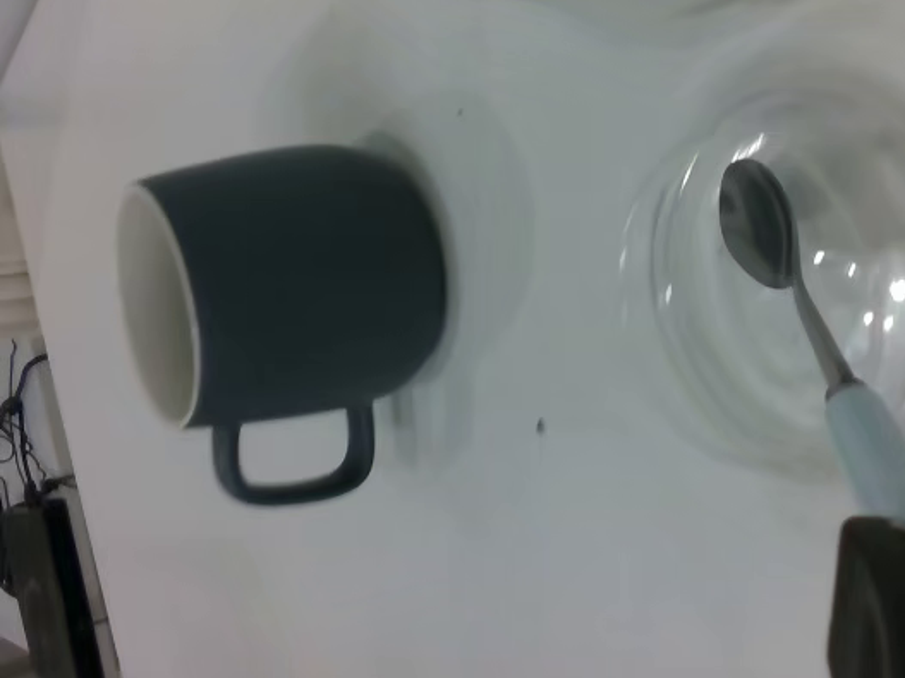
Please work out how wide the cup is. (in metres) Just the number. 0.109
